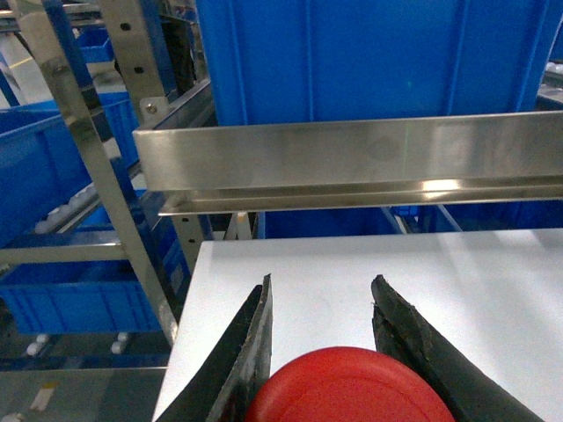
which one closer to camera, the spot at (135, 194) or the spot at (308, 121)?
[A] the spot at (308, 121)
[B] the spot at (135, 194)
Answer:
A
Need depth of the spot at (61, 36) from the camera.
[A] 81.7 cm
[B] 40.4 cm
[C] 9.9 cm
[D] 20.0 cm
Answer:
B
Which one is more in the foreground, the spot at (354, 359) or the spot at (286, 190)?
[A] the spot at (354, 359)
[B] the spot at (286, 190)
Answer:
A
What's the spatial distance between the spot at (135, 194) and the spot at (61, 36)?
[A] 43.6 cm
[B] 23.6 cm
Answer:
B
Estimate the distance from the camera to the spot at (133, 69).
[A] 44.1 cm
[B] 24.2 cm
Answer:
A
Please report the distance between the lens and the spot at (424, 256).
[A] 24.4 cm
[B] 44.4 cm
[C] 7.4 cm
[D] 13.4 cm
Answer:
B
how far is it the spot at (354, 359) to the spot at (424, 256)
[A] 101.8 cm
[B] 64.7 cm
[C] 41.1 cm
[D] 26.1 cm
Answer:
C
What's the 3D distance the spot at (308, 121) to the spot at (133, 69)?
[A] 101.4 cm
[B] 50.0 cm
[C] 205.8 cm
[D] 24.6 cm
Answer:
D
